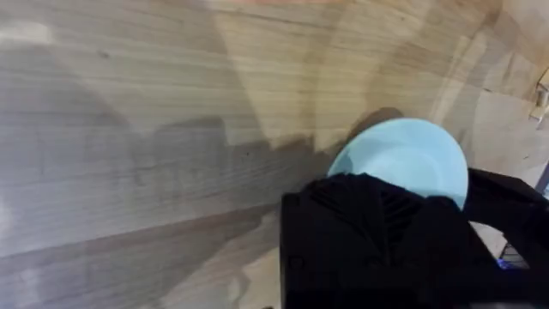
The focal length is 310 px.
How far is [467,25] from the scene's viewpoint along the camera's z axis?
9.89 inches

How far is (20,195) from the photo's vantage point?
0.099 metres

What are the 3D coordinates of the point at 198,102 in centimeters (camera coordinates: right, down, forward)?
(-3.0, -2.2, 12.6)

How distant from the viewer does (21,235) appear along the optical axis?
0.104 metres

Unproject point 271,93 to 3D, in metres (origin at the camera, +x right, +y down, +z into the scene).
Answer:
(0.000, -0.030, 0.149)

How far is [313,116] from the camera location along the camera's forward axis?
0.174 m

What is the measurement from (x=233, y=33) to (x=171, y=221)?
0.085 m

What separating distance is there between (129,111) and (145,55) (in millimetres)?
20

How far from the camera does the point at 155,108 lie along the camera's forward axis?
116 mm

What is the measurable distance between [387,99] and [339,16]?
80 millimetres

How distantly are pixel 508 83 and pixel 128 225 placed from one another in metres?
0.439

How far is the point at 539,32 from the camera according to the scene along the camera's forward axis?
1.245 ft

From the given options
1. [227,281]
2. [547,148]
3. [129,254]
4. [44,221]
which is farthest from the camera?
[547,148]

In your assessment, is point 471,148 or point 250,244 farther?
point 471,148

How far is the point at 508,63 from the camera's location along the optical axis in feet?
1.141

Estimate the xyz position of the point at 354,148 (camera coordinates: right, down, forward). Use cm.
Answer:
(5.2, -0.6, 19.8)

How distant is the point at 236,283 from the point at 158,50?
13.7cm

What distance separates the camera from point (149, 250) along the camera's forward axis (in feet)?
0.453

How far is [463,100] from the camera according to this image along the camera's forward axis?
30.6 centimetres

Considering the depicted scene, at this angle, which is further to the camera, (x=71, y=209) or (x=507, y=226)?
(x=507, y=226)

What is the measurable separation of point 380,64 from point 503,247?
0.997 meters

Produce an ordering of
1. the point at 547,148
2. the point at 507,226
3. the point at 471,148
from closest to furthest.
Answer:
1. the point at 507,226
2. the point at 471,148
3. the point at 547,148

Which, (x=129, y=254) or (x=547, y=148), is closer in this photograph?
(x=129, y=254)
